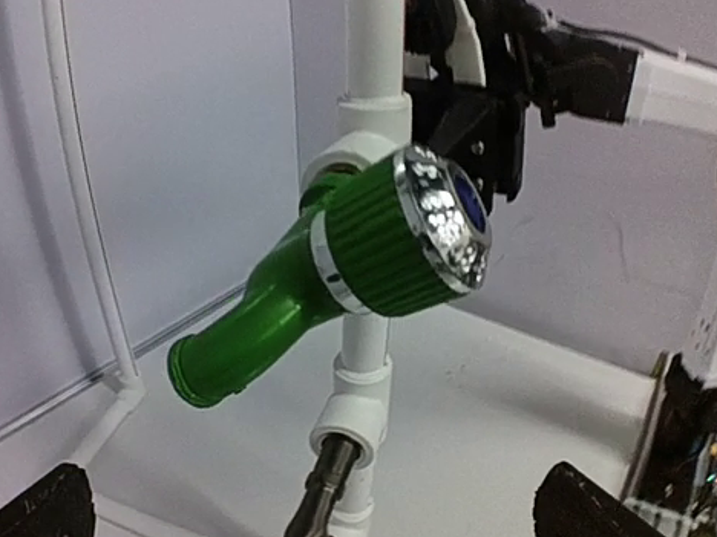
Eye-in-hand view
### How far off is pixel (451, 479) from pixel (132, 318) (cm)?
55.5 cm.

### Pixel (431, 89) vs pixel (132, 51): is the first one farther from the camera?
No.

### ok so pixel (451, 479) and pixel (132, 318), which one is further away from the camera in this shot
Pixel (132, 318).

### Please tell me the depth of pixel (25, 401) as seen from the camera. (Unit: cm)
66.5 cm.

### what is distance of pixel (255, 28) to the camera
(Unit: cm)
82.5 cm.

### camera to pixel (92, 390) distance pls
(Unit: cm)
71.0 cm.

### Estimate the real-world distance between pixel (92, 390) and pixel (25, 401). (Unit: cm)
11.2 cm.

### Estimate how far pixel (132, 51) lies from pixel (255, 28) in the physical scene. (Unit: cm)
25.0 cm.

